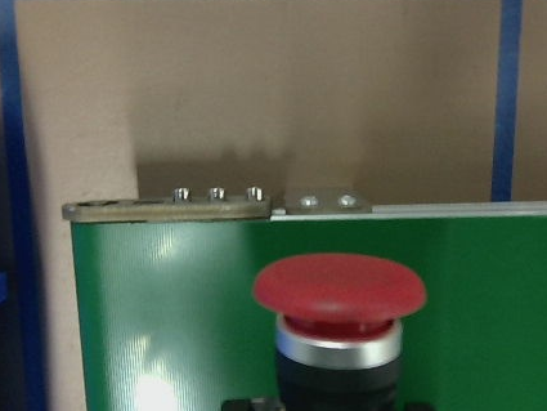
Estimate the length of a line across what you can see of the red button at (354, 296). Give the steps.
Actual size: about 3.7 cm
Opposite edges: (255, 296), (425, 296)
Size in pixels = 425 - 255 = 170 px
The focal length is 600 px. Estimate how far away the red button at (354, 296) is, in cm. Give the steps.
Distance = focal length * actual size / size in pixels = 600 * 3.7 / 170 = 13.1 cm
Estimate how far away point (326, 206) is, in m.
0.23
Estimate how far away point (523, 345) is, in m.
0.24
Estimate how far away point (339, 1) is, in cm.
28.1
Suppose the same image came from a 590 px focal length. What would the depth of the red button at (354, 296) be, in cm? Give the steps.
Distance = focal length * actual size / size in pixels = 590 * 3.7 / 170 = 12.8 cm
